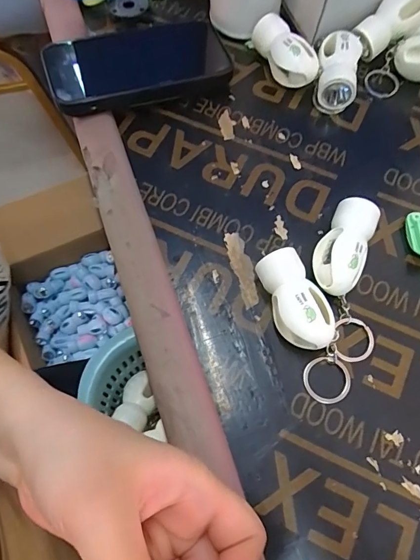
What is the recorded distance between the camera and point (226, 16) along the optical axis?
37.0 centimetres

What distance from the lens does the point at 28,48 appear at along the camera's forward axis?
2.830 ft

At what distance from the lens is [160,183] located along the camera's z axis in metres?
0.313

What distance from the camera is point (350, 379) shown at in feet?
0.817

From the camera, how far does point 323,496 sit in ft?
0.728

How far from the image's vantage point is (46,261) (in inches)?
36.83

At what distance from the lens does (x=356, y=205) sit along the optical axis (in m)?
0.271

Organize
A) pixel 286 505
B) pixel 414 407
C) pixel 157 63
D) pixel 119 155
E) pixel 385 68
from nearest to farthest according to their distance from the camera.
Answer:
pixel 286 505, pixel 414 407, pixel 119 155, pixel 385 68, pixel 157 63

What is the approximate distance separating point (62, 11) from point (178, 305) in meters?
0.319

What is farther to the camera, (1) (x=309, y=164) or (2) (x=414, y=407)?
(1) (x=309, y=164)

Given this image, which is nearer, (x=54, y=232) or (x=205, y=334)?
(x=205, y=334)

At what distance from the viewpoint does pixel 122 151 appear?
1.057 ft

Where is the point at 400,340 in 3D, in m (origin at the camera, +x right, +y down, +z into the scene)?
(0.128, 0.041, 0.260)

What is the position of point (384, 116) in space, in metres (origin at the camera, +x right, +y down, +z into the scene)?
(0.148, -0.138, 0.342)

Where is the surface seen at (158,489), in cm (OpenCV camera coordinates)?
(-2.1, 8.7, 15.6)

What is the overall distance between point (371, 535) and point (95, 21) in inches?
19.06

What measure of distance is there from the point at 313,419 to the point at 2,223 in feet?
2.781

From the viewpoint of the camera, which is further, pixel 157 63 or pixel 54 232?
pixel 54 232

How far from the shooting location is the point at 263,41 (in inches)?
13.77

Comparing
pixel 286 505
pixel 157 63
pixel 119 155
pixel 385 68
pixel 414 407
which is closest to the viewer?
pixel 286 505

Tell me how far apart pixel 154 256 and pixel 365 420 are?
7.06 inches

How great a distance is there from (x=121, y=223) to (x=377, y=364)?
0.665 feet

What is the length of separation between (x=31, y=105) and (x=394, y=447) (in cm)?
139.1
